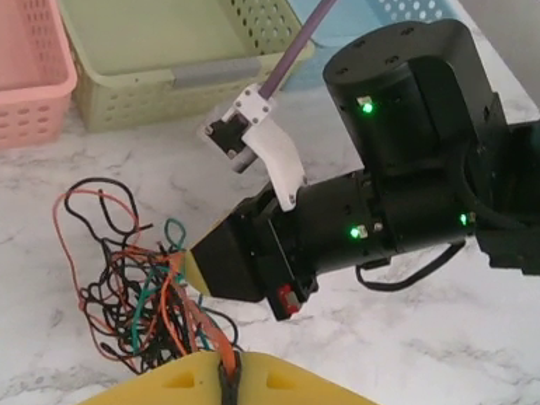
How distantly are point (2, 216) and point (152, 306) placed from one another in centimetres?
13.7

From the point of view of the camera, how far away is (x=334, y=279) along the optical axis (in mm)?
485

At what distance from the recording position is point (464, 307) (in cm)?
52.4

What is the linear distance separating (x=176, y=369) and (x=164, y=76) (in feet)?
1.191

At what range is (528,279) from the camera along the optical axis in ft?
1.882

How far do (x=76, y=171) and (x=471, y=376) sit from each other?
1.258 feet

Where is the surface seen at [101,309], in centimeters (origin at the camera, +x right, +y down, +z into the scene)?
(-12.4, 7.9, 39.4)

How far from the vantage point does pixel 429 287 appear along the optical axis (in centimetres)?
52.0

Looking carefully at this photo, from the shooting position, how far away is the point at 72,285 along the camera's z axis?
395 mm

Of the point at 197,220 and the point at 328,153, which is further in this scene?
the point at 328,153

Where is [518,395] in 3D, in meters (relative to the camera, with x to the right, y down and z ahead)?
(0.220, 0.172, 0.498)

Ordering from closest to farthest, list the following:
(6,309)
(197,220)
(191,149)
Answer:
(6,309) → (197,220) → (191,149)

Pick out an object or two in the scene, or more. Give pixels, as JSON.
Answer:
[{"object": "red wire", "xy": [208, 331]}]

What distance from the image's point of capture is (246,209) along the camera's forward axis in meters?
0.341

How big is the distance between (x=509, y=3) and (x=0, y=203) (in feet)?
2.386

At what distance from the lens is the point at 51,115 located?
0.405 m

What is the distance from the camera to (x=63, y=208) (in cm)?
42.2

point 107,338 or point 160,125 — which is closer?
point 107,338
